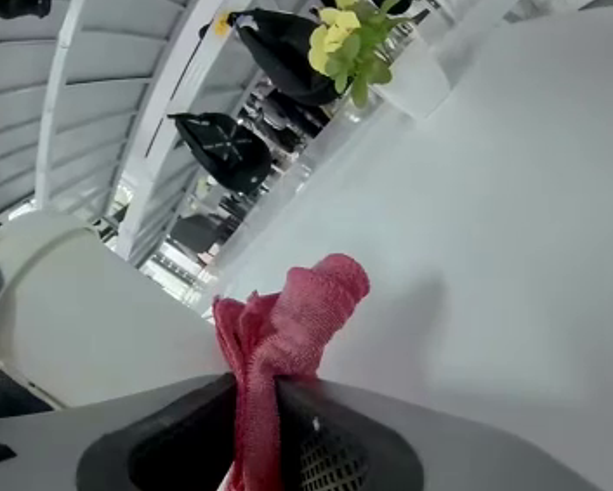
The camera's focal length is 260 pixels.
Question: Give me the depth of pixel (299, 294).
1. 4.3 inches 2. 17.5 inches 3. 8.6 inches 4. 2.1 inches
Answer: 1.

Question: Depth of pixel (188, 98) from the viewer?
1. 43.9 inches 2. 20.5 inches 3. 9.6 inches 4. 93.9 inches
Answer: 2.

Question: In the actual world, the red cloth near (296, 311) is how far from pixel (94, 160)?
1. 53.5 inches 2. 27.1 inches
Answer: 1.

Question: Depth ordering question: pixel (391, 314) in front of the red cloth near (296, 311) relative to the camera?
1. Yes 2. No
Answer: 2.

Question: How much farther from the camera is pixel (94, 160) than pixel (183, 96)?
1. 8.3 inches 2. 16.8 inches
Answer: 2.

